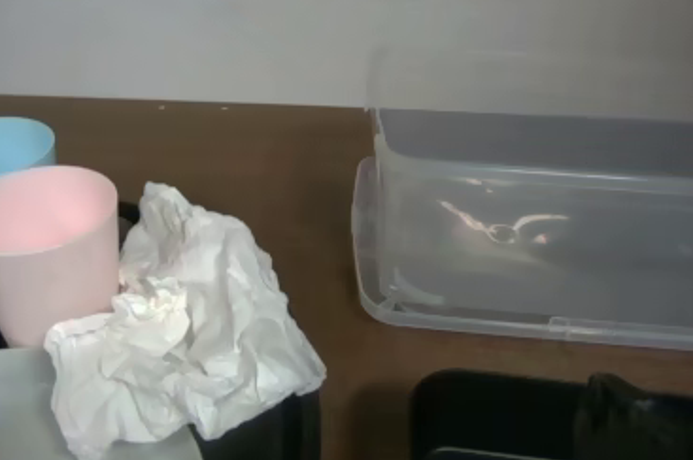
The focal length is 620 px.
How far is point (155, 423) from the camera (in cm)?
24.8
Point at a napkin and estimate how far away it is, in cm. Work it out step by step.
Location: (199, 355)
Edge pixels: (57, 372), (270, 267)
Size in the image = sqrt((270 - 57)^2 + (372 - 267)^2) = 237 px
Real size: about 10.7 cm
Distance from the camera = focal length * real size / size in the image = 620 * 10.7 / 237 = 28.0 cm
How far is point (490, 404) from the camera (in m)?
0.260
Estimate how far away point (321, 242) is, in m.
0.422
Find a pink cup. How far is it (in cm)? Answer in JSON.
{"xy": [34, 219], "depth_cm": 32.7}
